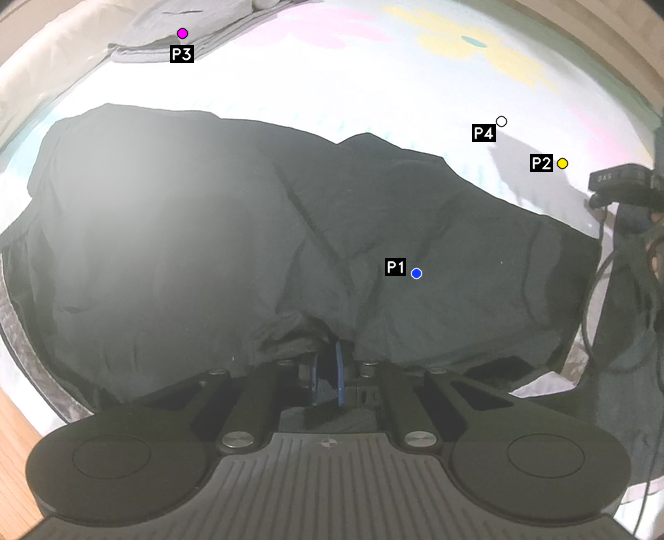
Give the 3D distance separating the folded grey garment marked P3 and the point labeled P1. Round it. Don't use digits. Thirty-nine centimetres.
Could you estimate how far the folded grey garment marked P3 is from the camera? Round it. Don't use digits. Twenty-six centimetres.
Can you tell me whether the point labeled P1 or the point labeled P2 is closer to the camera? The point labeled P1.
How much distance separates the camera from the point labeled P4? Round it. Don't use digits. Twenty-nine centimetres.
